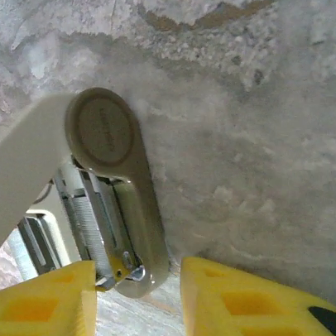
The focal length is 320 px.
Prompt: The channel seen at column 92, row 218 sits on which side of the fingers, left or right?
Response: Left.

